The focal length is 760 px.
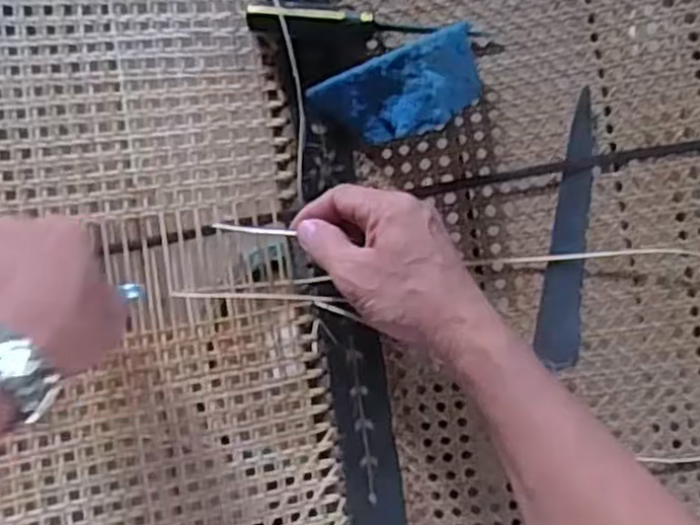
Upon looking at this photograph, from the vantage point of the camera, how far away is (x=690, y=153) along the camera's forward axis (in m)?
0.491

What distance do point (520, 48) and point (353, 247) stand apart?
0.610 ft

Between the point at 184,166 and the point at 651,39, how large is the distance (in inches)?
12.70

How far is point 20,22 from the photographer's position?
0.485 metres

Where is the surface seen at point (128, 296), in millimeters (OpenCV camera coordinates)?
(-137, 21, 476)

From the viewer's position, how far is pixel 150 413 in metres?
0.496

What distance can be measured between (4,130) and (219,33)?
0.499 feet

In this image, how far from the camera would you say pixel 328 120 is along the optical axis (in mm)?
526

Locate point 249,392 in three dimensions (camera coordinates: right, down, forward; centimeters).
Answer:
(-6.8, 8.8, 51.8)

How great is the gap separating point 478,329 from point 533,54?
209mm

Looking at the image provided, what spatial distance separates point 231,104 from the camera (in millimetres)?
524

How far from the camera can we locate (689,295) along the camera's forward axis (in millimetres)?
489

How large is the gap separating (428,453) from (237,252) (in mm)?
190

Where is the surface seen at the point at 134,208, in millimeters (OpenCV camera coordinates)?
(-140, -35, 499)

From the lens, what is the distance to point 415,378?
521 mm

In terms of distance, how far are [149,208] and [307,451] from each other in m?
0.196

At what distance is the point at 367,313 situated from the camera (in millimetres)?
438

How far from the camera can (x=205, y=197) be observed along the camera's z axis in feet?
1.688
